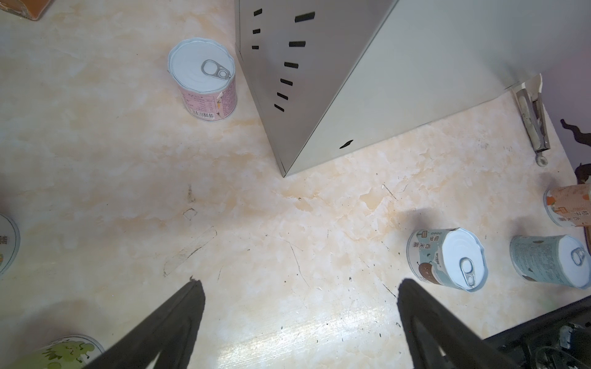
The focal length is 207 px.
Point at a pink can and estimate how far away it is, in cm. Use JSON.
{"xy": [204, 83], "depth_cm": 24.3}
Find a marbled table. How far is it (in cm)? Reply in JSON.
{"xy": [287, 224], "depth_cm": 28.5}
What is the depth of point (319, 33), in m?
0.13
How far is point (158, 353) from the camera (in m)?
0.07
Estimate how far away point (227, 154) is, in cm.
28.9
